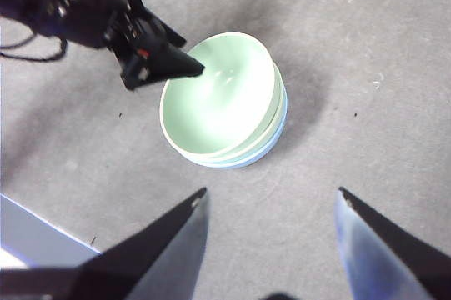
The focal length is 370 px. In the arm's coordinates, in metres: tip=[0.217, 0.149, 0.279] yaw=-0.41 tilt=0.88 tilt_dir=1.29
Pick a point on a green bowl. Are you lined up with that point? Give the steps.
Green bowl: at (212, 111)
Where the gripper would land, going straight down: (313, 282)
Error right in the picture ≈ -0.108 m
Error up in the picture ≈ 0.181 m
Picture right, in the arm's axes = (cos(yaw), sin(yaw)) = (cos(-0.41), sin(-0.41)) = (0.917, -0.399)
Picture up, in the arm's axes = (-sin(yaw), cos(yaw)) = (0.399, 0.917)
Move = error right × picture right + error up × picture up = -0.108 × (0.917, -0.399) + 0.181 × (0.399, 0.917) = (-0.027, 0.209) m
New position = tip + move = (0.217, 0.149) + (-0.027, 0.209) = (0.190, 0.358) m
Length of the move = √((-0.027)² + 0.209²) = 0.211 m
Lined up (within 0.02 m)? 0.211 ≥ 0.02, so no
